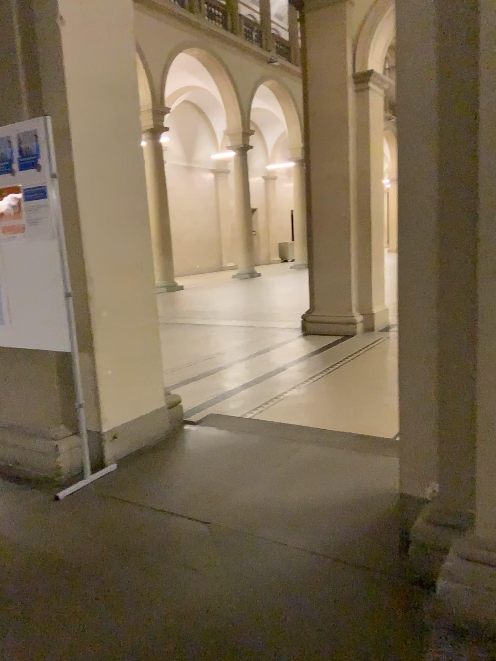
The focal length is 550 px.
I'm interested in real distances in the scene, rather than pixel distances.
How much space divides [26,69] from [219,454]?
2414 mm

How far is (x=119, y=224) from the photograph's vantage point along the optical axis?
3.21 metres

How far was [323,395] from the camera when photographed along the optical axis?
4301 millimetres

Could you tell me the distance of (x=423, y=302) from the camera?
2068mm

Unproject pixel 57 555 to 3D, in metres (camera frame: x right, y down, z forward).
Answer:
(-0.79, 0.97, 2.29)

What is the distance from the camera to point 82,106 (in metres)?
2.99

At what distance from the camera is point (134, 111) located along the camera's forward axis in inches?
128

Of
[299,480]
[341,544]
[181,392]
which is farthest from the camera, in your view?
[181,392]

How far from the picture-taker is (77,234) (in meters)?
2.93

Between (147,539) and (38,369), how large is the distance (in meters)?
1.37

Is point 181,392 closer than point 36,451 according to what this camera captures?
No

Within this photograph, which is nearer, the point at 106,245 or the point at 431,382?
the point at 431,382

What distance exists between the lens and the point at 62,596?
6.63 ft

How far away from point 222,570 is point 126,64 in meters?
2.73

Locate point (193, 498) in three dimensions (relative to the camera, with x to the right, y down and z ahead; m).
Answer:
(-0.27, 0.88, 2.76)

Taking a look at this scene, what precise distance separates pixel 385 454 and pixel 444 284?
60.2 inches

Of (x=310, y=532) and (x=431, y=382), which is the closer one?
(x=431, y=382)

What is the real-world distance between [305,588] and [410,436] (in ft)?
2.36

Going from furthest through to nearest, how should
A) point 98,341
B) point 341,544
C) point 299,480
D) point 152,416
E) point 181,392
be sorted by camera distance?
point 181,392
point 152,416
point 98,341
point 299,480
point 341,544

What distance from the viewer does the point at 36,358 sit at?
10.7 feet

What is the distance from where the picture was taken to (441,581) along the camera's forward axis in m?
1.82

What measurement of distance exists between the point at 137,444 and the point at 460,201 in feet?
7.80

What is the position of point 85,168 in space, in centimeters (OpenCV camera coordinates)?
(-89, -85, 301)
